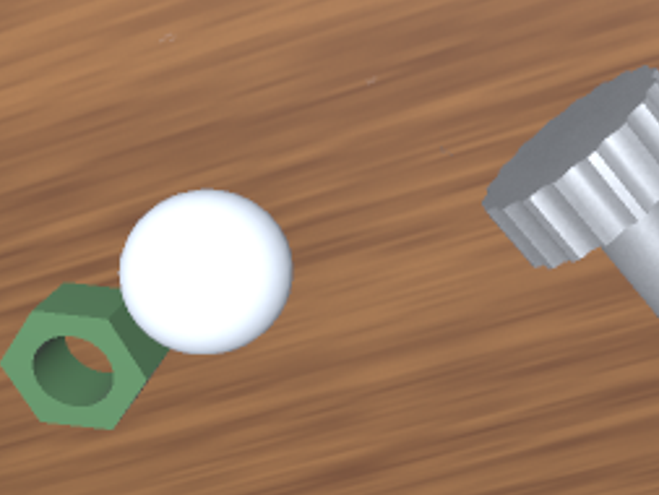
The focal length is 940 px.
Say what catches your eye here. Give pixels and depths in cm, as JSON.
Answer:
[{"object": "nut", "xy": [63, 373], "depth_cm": 21.3}, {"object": "ball", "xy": [207, 272], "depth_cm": 17.0}]

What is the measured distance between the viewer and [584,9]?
167 mm

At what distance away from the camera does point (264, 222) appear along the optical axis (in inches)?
7.05

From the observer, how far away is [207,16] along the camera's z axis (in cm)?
18.3

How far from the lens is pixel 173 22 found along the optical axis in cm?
18.4

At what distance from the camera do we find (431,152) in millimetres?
184

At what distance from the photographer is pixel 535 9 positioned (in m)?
0.169
